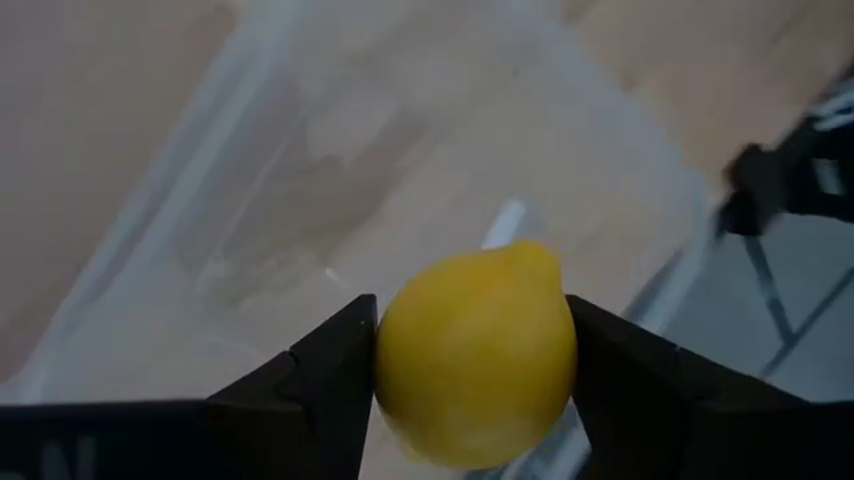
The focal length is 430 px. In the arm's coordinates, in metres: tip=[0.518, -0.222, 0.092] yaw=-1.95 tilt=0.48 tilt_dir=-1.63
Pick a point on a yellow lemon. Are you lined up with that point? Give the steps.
Yellow lemon: pixel (478, 350)
Where the gripper would land: (470, 319)
Gap right in the picture ≈ -0.012 m
Gap up in the picture ≈ 0.004 m
Picture right, in the arm's axes = (cos(yaw), sin(yaw)) = (cos(-1.95), sin(-1.95)) = (-0.370, -0.929)
Picture up, in the arm's axes = (-sin(yaw), cos(yaw)) = (0.929, -0.370)
Move = gap right * picture right + gap up * picture up = -0.012 * (-0.370, -0.929) + 0.004 * (0.929, -0.370) = (0.008, 0.010) m
Target = tip + move = (0.518, -0.222) + (0.008, 0.010) = (0.526, -0.212) m
Distance to move = sqrt(0.008^2 + 0.010^2) = 0.013 m
Lined up (within 0.02 m)? 0.013 < 0.02, so yes
